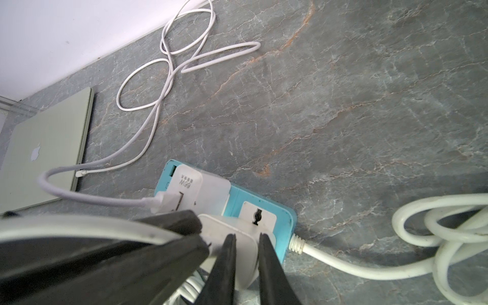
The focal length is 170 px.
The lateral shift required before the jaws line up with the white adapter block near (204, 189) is 3.4 cm to the left.
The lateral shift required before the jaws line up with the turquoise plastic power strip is 0.6 cm to the left.
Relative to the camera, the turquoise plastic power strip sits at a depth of 15.7 cm.
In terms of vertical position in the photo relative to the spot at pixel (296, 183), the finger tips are further down.
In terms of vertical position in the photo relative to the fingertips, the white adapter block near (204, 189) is further up.
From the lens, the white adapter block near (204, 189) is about 13.8 cm away.
